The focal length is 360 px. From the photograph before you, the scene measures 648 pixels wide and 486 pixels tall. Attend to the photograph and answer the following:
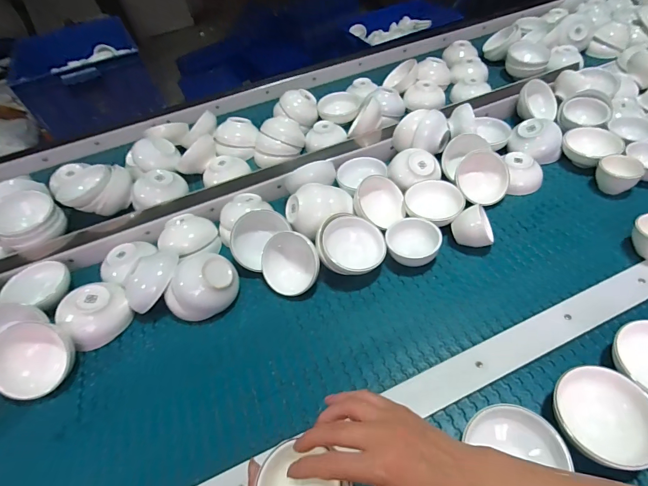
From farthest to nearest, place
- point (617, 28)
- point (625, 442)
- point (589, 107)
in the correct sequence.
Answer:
point (617, 28) → point (589, 107) → point (625, 442)

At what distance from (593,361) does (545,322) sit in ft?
0.263

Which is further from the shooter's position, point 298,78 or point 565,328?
point 298,78

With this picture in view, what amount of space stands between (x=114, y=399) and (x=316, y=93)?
929 millimetres

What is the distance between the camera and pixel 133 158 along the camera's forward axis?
35.92 inches

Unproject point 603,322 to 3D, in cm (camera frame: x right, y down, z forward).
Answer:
(43.9, 12.5, 54.0)

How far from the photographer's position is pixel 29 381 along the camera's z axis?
60.3 centimetres

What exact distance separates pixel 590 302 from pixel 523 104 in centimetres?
53.1

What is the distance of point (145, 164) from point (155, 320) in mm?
424

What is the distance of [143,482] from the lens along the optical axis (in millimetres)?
504

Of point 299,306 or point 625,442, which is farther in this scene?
point 299,306

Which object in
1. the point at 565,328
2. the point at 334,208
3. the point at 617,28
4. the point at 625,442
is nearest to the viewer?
the point at 625,442

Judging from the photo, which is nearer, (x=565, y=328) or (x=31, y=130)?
(x=565, y=328)

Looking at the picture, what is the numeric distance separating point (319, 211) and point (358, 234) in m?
0.089

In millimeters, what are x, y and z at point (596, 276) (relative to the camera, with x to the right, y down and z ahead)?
(473, 59, 598)

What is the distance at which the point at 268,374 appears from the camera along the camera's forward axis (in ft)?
1.873

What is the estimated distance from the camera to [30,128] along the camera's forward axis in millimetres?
1592

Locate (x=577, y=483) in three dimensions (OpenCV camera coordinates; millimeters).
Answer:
(184, 174, 251)

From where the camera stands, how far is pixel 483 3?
184.5 centimetres

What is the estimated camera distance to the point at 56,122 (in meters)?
1.352

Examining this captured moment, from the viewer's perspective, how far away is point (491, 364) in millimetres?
525

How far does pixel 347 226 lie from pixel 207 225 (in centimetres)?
30.6

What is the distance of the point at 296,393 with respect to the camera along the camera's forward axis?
21.47 inches
